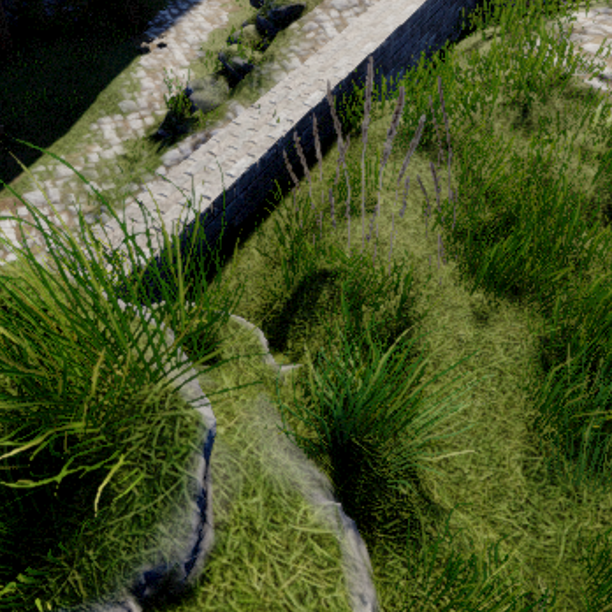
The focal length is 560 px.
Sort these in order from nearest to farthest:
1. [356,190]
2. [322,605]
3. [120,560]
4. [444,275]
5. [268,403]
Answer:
[120,560], [322,605], [268,403], [444,275], [356,190]

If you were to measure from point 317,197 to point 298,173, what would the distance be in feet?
1.89

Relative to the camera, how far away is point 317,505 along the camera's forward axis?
2486 mm

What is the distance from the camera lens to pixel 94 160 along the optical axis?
12.5 meters

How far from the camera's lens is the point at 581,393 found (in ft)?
10.8

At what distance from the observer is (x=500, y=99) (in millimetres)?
6689

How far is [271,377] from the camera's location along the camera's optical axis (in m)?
3.28

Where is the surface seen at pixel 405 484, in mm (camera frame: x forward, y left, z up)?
(2943, -536, -976)

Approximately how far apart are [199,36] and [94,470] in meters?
17.3

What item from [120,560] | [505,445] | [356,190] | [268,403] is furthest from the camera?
[356,190]

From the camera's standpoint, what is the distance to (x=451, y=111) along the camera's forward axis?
567 cm

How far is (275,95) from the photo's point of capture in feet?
20.0

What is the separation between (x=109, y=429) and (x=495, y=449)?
7.40 ft

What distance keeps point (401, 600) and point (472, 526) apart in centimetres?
61

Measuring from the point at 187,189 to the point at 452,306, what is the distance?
2.33 metres

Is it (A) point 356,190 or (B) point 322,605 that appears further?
(A) point 356,190

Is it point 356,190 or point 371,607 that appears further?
point 356,190

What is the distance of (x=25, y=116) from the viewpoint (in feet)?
44.0

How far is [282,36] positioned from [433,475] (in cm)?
1374

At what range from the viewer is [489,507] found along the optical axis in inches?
118

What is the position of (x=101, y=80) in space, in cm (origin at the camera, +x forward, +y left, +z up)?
(1486, 508, 540)

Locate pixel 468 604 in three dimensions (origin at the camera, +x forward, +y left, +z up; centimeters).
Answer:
(241, -75, -137)

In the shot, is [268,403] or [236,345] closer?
[268,403]
